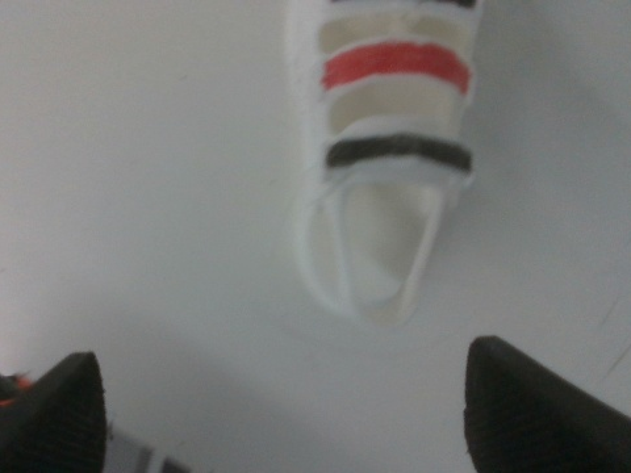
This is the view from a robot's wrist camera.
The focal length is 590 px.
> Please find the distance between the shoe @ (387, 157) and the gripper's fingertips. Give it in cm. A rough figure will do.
~7 cm
